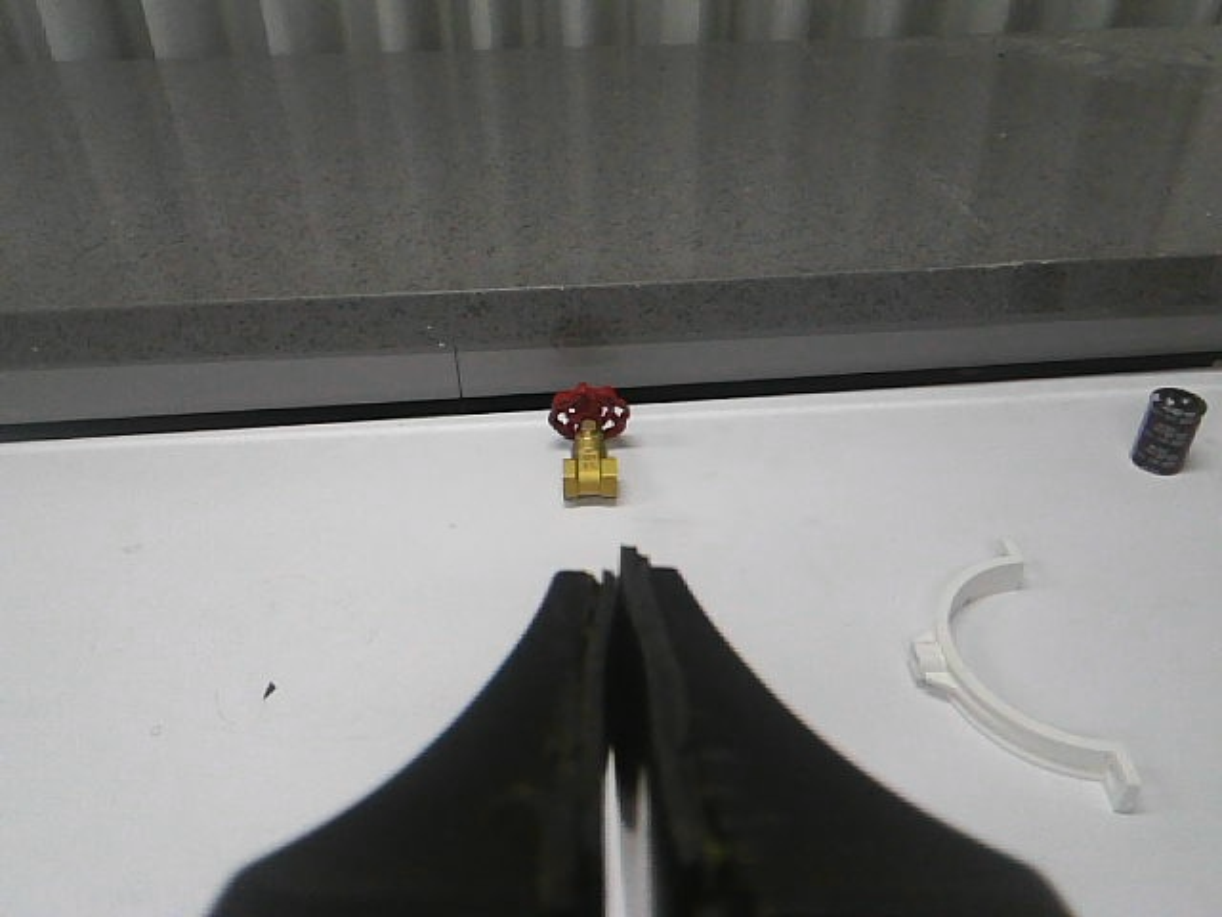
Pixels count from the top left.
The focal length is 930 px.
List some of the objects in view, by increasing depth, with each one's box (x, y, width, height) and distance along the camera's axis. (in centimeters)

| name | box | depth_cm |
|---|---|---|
| white curved plastic part | [909, 541, 231, 271] | 44.7 |
| black cylinder | [1130, 388, 77, 88] | 54.3 |
| brass valve with red handle | [548, 382, 82, 119] | 59.5 |

